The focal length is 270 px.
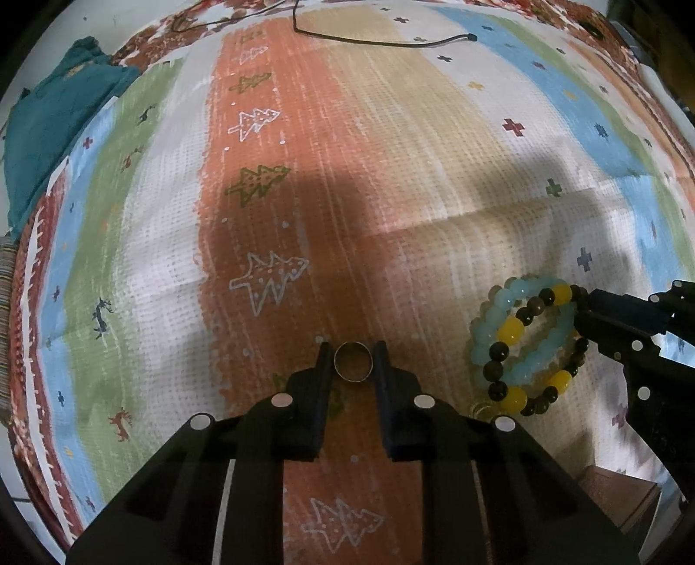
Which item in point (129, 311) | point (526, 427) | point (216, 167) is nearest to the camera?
point (526, 427)

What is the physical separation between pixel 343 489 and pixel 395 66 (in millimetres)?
304

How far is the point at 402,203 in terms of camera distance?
0.458 feet

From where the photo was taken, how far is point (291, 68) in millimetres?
181

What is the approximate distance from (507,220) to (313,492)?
0.18 meters

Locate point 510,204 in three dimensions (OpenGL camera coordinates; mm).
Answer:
(95, 50, -136)

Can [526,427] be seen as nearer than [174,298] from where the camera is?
Yes

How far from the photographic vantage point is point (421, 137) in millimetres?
151

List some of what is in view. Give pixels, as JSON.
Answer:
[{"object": "thin brass-coloured metal ring", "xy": [353, 367]}]

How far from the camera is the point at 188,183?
152 mm

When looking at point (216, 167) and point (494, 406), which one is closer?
point (494, 406)

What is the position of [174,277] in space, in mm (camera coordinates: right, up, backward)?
(-105, 6, -133)

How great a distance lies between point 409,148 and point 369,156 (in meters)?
0.03

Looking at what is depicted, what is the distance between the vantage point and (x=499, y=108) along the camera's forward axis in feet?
0.51

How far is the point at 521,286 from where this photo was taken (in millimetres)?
122

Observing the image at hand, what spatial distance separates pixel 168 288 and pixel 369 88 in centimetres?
20.2

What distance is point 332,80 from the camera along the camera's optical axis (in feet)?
0.57

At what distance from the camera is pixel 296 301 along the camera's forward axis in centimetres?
12.7
